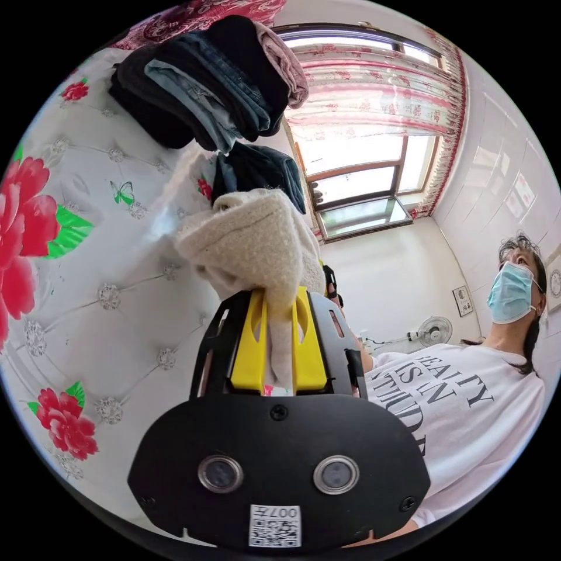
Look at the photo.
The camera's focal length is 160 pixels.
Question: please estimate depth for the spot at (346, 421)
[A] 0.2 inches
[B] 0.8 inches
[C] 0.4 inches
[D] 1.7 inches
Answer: D

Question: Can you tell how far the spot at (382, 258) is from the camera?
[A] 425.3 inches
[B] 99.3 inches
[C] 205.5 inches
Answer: B

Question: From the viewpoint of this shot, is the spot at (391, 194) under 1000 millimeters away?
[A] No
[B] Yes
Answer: A

